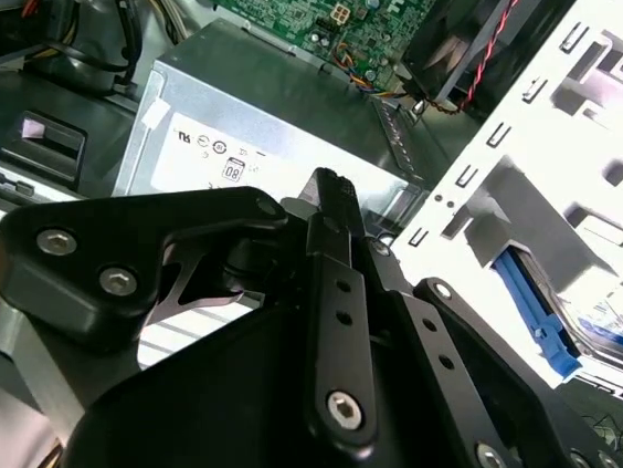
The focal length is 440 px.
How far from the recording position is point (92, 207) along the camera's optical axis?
0.277ft

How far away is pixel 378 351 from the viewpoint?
0.091 metres

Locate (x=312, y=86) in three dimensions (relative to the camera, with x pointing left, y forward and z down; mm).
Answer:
(0, 275, -93)

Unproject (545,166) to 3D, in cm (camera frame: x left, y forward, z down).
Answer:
(-20.0, 37.7, -5.8)

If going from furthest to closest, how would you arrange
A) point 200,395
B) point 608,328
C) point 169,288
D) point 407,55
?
1. point 608,328
2. point 407,55
3. point 169,288
4. point 200,395

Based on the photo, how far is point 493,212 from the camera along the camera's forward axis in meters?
0.402

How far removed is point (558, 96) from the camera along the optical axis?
34.4 centimetres

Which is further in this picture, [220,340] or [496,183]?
[496,183]

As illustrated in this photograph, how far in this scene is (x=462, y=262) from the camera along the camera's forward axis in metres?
0.441

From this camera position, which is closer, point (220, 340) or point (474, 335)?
point (220, 340)

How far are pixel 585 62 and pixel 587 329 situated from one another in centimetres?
18.6

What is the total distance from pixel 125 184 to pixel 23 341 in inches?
6.22

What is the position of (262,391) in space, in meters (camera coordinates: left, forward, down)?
(0.008, 0.071, 0.025)

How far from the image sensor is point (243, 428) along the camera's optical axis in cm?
6.4

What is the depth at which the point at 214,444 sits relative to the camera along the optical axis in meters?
0.060

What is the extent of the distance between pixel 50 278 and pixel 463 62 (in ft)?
0.577

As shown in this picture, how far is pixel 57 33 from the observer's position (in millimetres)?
308

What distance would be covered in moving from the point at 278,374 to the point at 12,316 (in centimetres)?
4.6

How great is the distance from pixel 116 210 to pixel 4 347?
3.1 centimetres

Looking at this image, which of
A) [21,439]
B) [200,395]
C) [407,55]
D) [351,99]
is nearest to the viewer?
[200,395]

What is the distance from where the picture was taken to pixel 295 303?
96mm

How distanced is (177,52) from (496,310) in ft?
1.356
